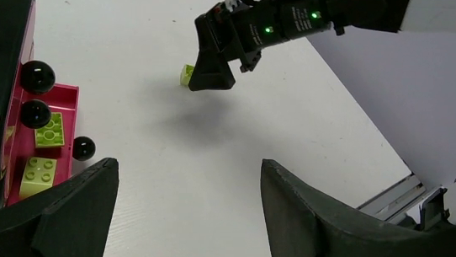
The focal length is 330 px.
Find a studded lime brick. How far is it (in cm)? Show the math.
Pixel: (50, 136)
Edge pixels: (34, 131), (63, 129)
Size in pixels = √((63 - 34)² + (131 - 129)²) = 29 px
Actual size ≈ 3.3 cm
Distance from the camera = focal length · actual size / size in pixels = 330 · 3.3 / 29 = 37.6 cm
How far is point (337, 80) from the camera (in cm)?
82.1
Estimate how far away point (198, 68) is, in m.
0.458
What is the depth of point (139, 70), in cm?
56.2
